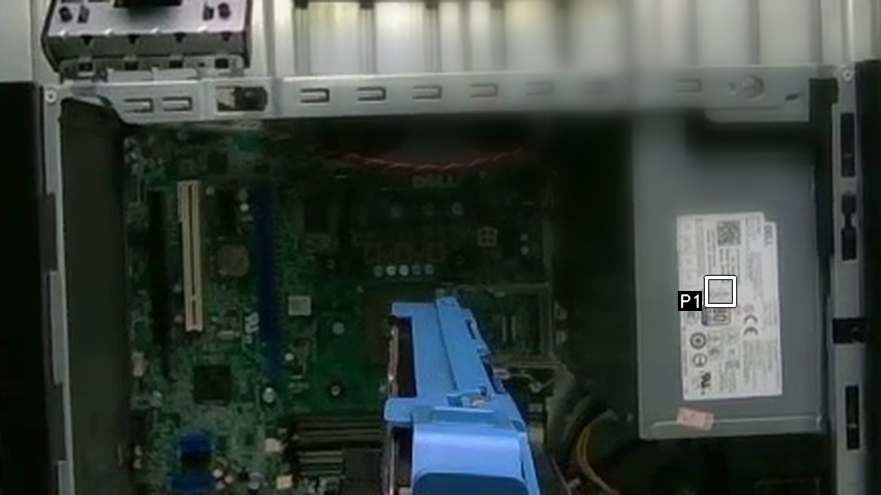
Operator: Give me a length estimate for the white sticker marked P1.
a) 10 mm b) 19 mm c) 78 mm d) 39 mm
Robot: c) 78 mm
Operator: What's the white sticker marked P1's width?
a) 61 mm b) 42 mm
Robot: b) 42 mm
